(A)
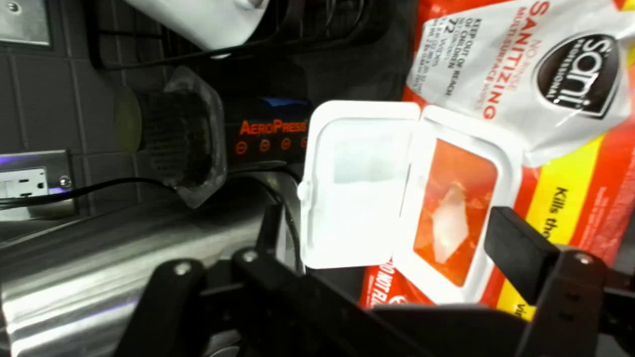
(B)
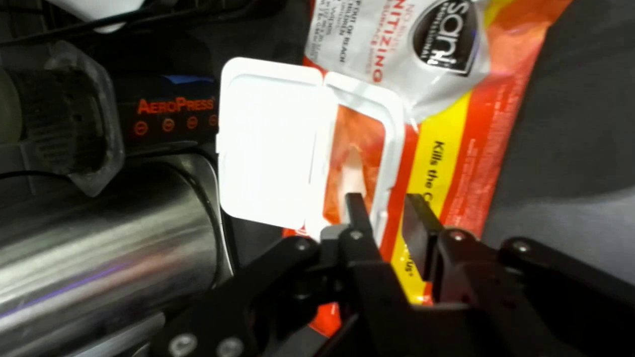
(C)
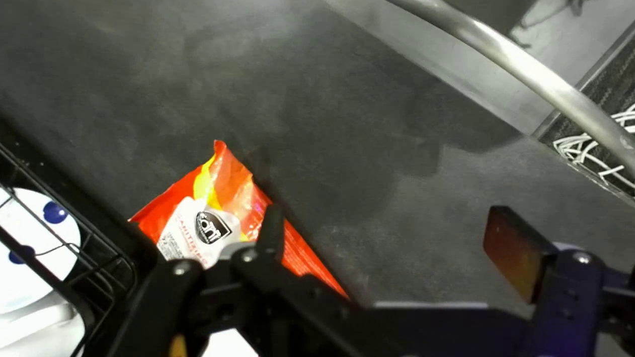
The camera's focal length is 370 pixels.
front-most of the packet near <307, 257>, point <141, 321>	Point <141, 321>.
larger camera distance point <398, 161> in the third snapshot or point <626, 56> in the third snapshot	Point <626, 56> in the third snapshot.
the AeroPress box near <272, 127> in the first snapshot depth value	11.9 in.
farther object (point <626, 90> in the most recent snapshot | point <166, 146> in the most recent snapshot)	Point <626, 90> in the most recent snapshot.
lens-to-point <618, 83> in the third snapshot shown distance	38.6 in.
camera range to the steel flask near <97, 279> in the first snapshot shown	10.5 in.
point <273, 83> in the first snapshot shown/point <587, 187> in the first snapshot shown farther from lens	Point <273, 83> in the first snapshot shown.
